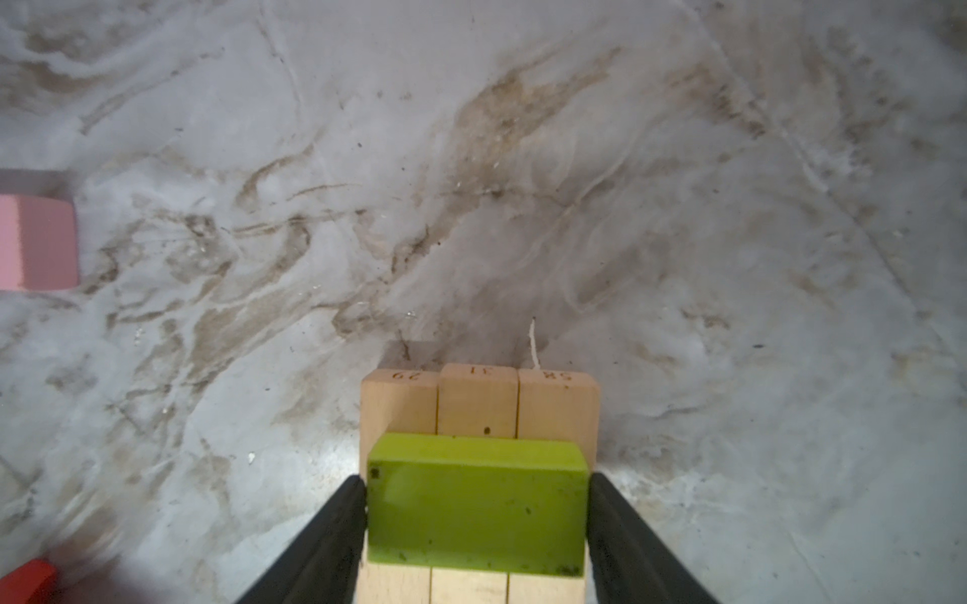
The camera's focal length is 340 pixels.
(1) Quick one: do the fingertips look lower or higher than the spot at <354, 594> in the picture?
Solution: higher
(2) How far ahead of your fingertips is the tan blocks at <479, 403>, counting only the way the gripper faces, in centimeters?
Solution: about 1.8 centimeters
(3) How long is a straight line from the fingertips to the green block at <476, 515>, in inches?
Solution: about 0.2 inches
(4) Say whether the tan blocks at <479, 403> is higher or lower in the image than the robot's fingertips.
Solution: higher
